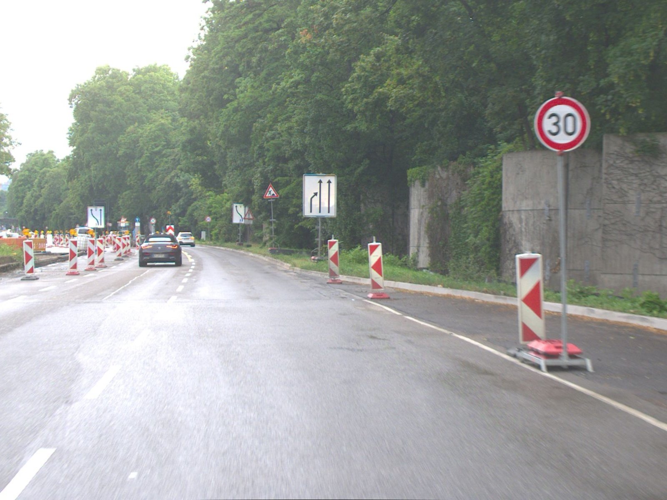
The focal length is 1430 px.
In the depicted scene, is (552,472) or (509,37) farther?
(509,37)

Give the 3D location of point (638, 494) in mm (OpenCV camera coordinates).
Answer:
(1815, 1447, 8528)

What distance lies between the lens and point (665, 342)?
2001cm

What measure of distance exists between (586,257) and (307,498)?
28.2 meters

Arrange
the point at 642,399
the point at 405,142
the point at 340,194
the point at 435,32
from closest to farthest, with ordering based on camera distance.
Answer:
the point at 642,399 < the point at 435,32 < the point at 340,194 < the point at 405,142

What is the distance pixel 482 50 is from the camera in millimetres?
36243

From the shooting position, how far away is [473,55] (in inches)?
1420

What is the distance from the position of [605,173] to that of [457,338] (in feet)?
53.0

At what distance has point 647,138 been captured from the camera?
30731 mm

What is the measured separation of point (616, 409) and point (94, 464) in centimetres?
503

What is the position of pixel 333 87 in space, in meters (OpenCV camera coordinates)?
(0.02, -7.23, 63.73)

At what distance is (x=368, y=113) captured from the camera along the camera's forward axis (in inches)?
2465

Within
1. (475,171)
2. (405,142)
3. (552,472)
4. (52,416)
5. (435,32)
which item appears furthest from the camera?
(405,142)

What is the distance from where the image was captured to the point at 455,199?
51427 mm

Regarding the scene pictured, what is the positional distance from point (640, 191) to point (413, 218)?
3842cm

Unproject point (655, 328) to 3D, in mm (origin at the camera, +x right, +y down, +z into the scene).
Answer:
(5048, 1218, 22490)

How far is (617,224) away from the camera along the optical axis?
31.0 meters

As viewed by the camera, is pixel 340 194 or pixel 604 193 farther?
pixel 340 194

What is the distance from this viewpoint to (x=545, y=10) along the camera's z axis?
34.0 meters

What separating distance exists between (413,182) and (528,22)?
29131mm

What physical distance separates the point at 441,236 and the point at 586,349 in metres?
33.9

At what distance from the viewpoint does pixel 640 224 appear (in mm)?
30804

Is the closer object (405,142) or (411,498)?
(411,498)
